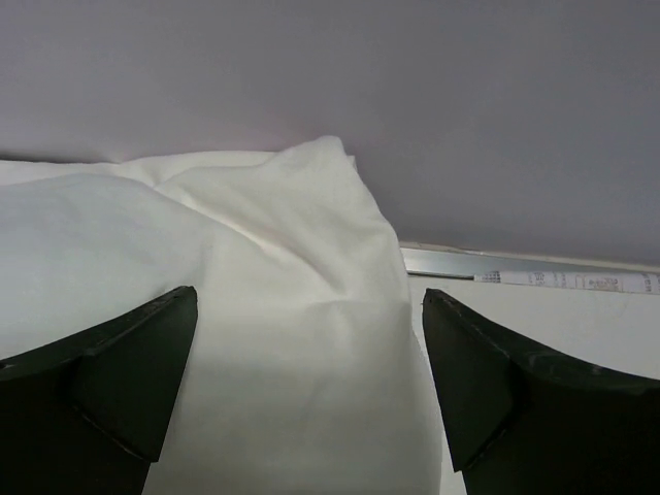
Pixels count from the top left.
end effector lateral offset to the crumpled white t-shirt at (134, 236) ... Left 0.086 m.
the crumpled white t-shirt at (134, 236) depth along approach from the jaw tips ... 0.047 m.
